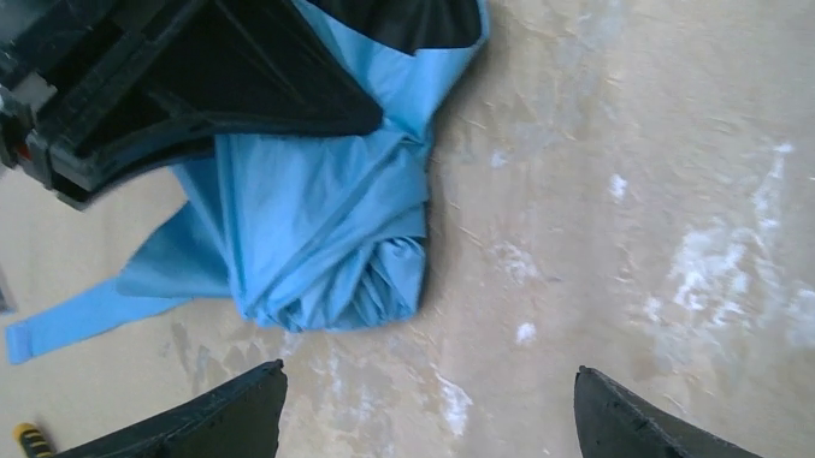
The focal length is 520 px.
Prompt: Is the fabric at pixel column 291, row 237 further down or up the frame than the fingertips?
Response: up

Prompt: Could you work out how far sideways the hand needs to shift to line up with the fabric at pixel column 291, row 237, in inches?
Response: left 2.4in

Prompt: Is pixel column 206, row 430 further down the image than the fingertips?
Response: yes

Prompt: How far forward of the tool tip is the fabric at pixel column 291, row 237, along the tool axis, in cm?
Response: about 7.8cm

